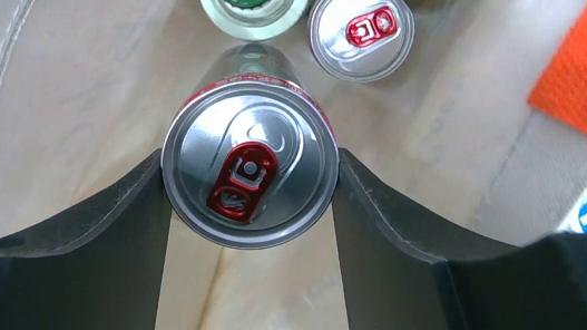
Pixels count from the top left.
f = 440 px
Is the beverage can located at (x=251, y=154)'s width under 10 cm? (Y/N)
Y

